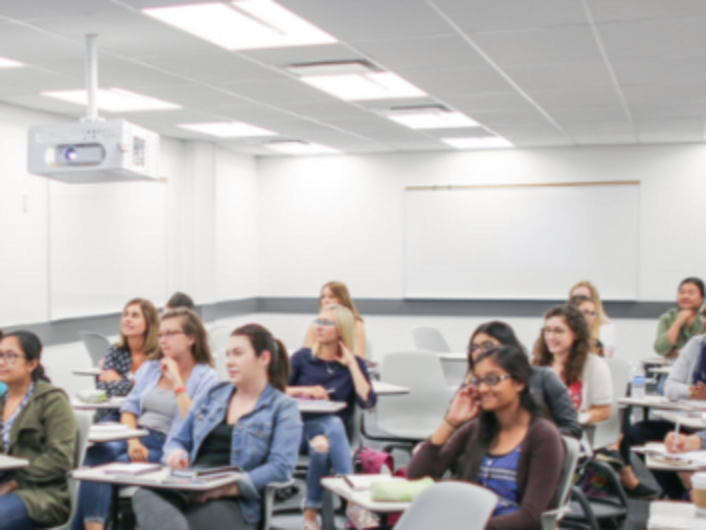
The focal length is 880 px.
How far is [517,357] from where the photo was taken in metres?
3.21

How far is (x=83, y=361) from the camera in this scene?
807cm

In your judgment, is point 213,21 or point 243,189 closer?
point 213,21

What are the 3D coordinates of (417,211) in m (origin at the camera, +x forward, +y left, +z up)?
(10.62, -0.77, 0.65)

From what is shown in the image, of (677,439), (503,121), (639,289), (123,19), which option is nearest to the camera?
(677,439)

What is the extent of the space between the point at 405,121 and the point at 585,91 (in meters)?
2.02

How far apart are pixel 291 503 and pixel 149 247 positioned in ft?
14.3

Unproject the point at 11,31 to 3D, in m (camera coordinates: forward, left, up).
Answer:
(4.89, 1.86, 1.27)

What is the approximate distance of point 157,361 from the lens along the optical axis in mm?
4788

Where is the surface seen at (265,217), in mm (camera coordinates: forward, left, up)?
(11288, 1120, 607)

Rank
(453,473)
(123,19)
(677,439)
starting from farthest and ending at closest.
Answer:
(123,19) > (677,439) > (453,473)

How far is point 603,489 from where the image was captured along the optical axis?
5.56m

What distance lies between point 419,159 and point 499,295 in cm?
189

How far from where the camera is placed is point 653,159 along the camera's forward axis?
32.0 feet

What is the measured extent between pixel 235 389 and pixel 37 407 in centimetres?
82

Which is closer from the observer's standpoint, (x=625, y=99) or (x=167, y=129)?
(x=625, y=99)

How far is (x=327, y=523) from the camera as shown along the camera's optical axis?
4699 millimetres

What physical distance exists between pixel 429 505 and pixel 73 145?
359 centimetres

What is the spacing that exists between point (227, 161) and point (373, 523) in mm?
6885

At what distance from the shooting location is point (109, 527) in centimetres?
483

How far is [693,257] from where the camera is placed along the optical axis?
965 cm

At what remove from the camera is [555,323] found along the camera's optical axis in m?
4.77

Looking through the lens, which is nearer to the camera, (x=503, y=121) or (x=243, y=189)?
(x=503, y=121)
